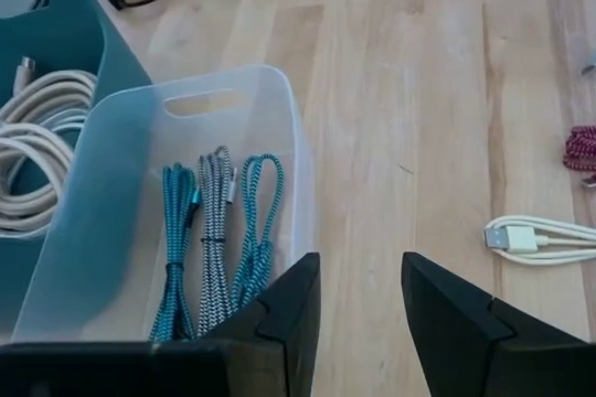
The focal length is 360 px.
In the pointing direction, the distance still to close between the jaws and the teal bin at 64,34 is 245 mm.
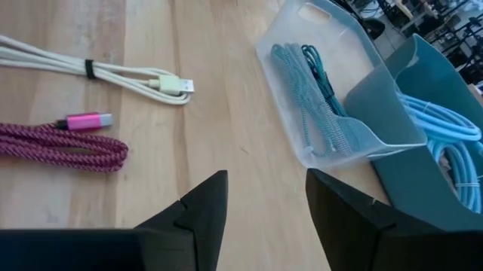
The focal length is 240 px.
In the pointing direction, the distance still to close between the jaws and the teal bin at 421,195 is 146 mm.
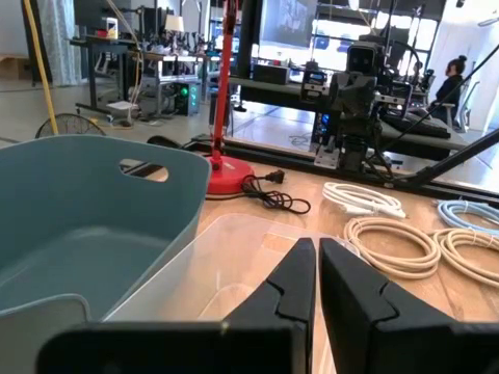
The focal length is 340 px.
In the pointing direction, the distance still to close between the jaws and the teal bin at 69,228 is 255 mm.
